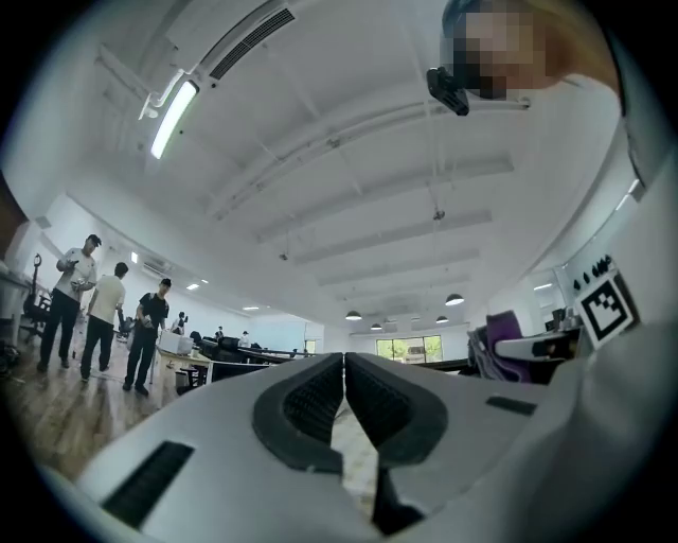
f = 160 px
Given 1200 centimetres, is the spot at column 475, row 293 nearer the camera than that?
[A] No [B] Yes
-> B
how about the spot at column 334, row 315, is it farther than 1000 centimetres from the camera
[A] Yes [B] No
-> B
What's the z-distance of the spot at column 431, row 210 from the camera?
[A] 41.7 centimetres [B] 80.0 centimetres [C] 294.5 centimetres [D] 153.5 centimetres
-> C
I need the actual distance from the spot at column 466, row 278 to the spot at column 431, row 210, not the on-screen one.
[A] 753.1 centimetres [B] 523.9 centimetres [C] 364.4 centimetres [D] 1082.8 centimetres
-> C
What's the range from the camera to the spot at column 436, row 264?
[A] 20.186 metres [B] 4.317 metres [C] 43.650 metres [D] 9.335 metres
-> B
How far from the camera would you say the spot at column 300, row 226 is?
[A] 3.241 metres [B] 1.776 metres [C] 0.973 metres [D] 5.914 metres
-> A
